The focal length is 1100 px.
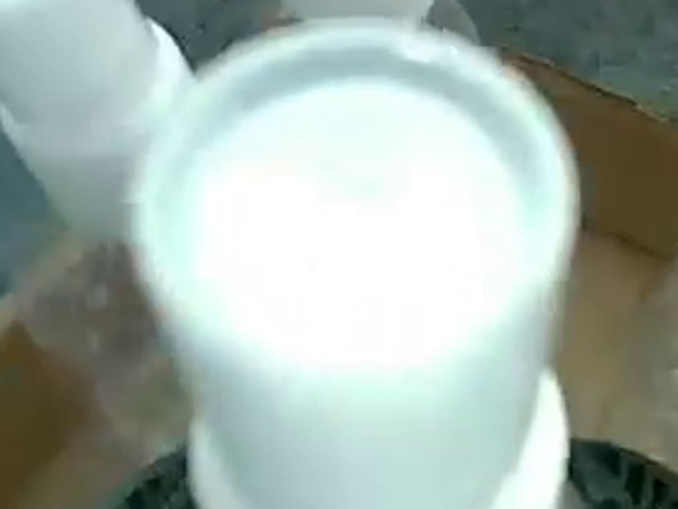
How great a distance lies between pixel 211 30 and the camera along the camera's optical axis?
0.300 metres

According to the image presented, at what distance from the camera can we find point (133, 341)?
6.02 inches

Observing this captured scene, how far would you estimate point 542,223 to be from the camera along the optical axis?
59 mm

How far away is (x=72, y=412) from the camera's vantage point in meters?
0.233

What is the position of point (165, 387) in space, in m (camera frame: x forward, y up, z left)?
(0.161, -0.019, 0.025)

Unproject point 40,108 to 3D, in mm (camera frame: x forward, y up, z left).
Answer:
(120, 15, 31)

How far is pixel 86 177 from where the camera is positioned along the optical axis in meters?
0.127

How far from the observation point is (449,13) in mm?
165

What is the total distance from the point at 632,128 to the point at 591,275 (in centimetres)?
3.8

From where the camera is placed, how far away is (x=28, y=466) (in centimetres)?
22.7

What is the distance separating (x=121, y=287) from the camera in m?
0.146

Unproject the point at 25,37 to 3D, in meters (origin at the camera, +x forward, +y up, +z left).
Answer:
(0.113, 0.021, 0.031)

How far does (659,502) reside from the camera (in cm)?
10.3
